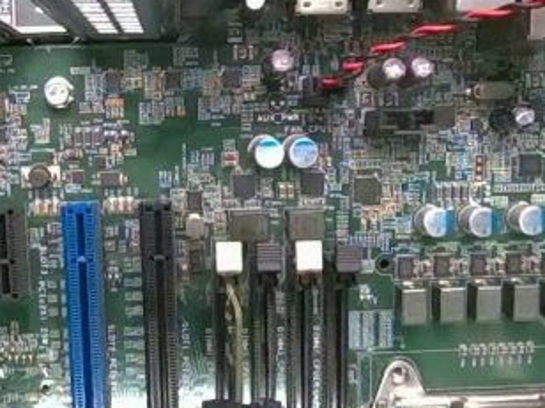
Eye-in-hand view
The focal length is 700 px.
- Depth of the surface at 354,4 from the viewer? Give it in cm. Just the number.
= 18.5
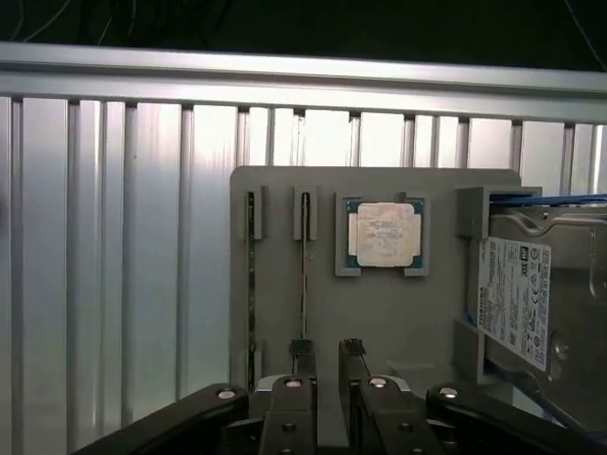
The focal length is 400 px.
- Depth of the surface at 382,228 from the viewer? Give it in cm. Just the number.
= 26.8
